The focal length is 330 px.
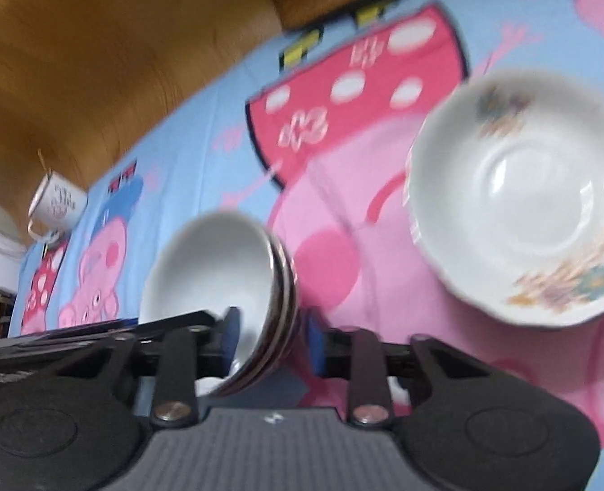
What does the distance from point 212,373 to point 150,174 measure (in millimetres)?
331

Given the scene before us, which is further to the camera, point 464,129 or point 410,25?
point 410,25

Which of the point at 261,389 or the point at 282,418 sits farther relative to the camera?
the point at 261,389

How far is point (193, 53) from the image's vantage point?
39.2 cm

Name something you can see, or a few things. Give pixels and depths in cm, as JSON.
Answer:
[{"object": "white mug", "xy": [57, 202], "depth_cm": 43.7}, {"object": "wood wall", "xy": [55, 45], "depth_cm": 31.7}]

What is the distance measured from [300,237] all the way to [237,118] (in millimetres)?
161

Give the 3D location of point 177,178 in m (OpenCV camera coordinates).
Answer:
(-0.122, -0.066, 0.312)

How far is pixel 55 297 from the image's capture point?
15.89 inches

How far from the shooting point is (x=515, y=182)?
0.13 metres

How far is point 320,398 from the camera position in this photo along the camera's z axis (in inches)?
6.07

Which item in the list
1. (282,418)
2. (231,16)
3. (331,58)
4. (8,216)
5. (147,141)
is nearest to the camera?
(282,418)

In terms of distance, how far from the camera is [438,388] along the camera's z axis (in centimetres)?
6.4

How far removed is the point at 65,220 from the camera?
455 mm

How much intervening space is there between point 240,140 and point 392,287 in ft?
0.62

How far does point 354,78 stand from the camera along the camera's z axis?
0.23 metres

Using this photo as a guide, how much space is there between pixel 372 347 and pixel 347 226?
0.10 metres

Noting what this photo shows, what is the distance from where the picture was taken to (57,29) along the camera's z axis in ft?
0.97

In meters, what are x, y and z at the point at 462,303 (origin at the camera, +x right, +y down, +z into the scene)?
(0.072, 0.026, 0.137)
